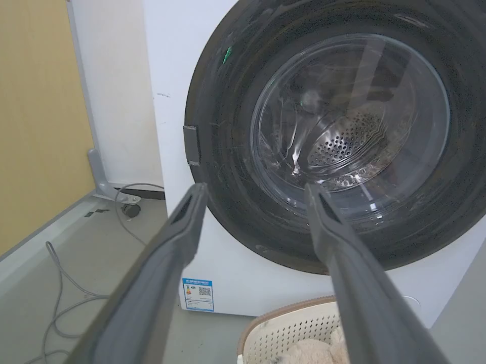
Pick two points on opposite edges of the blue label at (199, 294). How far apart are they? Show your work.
Actual span ~ 7.1 cm
Edges: (184, 294), (213, 294)
Apparent span = 213 - 184 = 29 px
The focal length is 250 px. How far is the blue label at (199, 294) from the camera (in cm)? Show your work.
Distance = focal length * actual span / apparent span = 250 * 7.1 / 29 = 61.2 cm
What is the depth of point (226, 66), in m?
0.330
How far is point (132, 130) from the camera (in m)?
0.973
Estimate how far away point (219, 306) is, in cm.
58.6
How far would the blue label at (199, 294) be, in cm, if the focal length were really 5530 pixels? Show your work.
Distance = focal length * actual span / apparent span = 5530 * 7.1 / 29 = 1353.9 cm
